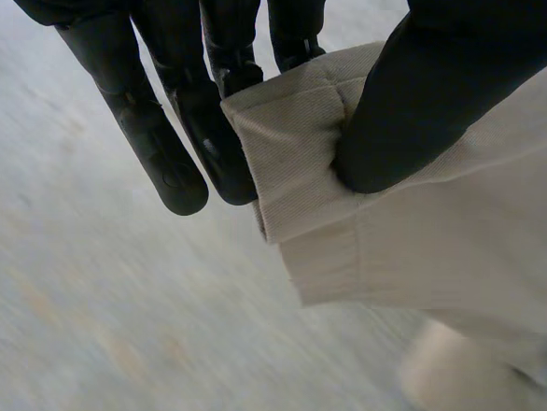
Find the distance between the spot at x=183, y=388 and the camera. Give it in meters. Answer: 0.503
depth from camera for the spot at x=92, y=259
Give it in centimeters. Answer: 55.5
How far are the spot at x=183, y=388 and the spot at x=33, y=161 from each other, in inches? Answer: 17.0
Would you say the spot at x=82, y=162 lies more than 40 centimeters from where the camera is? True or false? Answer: True.
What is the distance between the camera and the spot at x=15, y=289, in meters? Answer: 0.541
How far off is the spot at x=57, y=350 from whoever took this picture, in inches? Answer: 20.3
